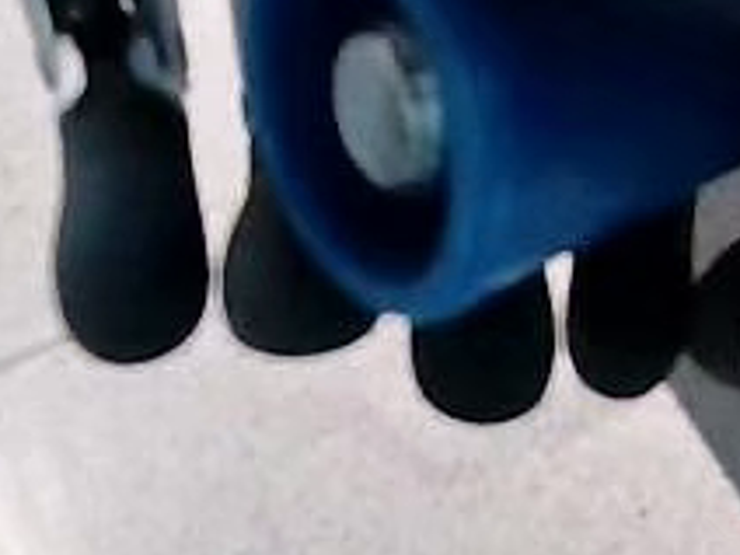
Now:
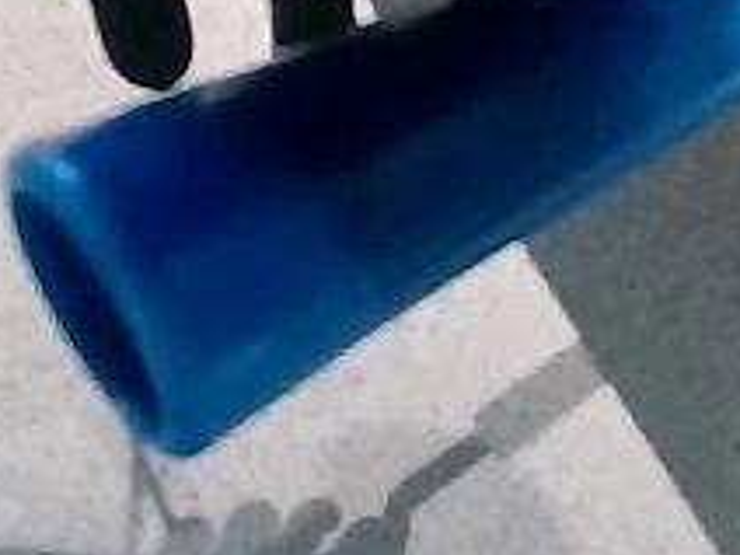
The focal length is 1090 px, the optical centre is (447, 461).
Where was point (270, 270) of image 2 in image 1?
moved
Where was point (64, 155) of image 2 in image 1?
moved
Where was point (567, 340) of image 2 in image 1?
out of view
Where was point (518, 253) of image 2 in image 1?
out of view
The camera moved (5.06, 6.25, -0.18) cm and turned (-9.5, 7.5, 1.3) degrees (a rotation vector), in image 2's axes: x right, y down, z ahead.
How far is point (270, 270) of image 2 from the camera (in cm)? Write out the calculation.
In image 1: it moved, so can't triangulate
Estimated depth ~ 14.3 cm
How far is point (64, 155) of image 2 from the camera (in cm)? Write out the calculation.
In image 1: it moved, so can't triangulate
Estimated depth ~ 13.7 cm
